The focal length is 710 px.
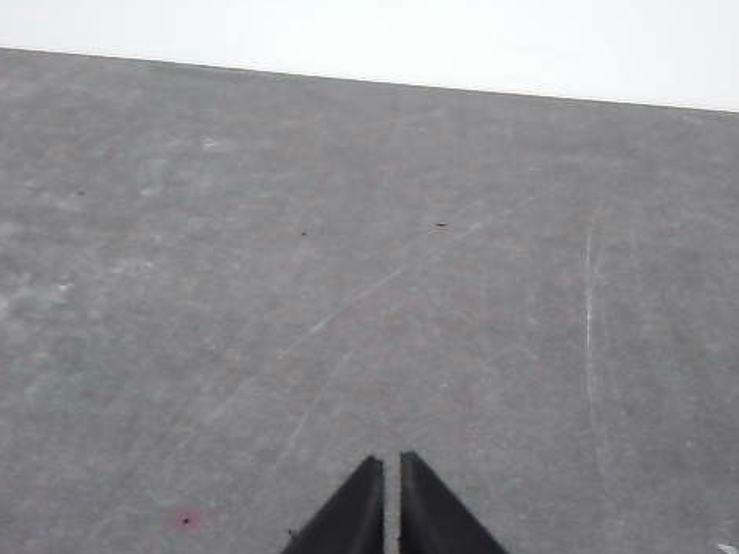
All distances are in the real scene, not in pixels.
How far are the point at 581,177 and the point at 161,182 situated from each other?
30.2 centimetres

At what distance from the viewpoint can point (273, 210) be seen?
0.455 metres

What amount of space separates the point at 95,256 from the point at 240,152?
0.167 metres

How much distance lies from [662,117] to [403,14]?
26.1 centimetres

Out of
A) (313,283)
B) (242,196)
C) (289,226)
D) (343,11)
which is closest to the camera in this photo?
(313,283)

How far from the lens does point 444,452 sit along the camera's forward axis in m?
0.284

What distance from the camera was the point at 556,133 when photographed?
61.5cm

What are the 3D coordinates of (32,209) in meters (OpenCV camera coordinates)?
(-0.199, -0.040, 0.433)

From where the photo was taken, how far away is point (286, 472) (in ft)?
0.885

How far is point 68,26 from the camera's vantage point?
0.696 m

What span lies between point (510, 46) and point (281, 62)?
0.716 ft

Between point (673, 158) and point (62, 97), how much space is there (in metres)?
0.502

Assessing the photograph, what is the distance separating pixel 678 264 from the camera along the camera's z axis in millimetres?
429

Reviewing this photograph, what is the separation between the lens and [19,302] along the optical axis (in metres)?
0.352

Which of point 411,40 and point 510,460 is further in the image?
point 411,40

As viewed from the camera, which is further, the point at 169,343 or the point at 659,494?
the point at 169,343

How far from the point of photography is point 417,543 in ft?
0.304

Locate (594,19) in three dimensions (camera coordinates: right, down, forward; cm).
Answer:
(20.7, -23.6, 66.4)

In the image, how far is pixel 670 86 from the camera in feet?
2.260

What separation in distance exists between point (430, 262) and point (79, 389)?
19.8 centimetres

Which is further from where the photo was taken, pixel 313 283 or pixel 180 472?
pixel 313 283

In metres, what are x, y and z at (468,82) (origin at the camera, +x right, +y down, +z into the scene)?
(0.096, -0.188, 0.700)

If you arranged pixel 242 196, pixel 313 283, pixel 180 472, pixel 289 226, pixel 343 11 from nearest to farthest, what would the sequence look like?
pixel 180 472 < pixel 313 283 < pixel 289 226 < pixel 242 196 < pixel 343 11
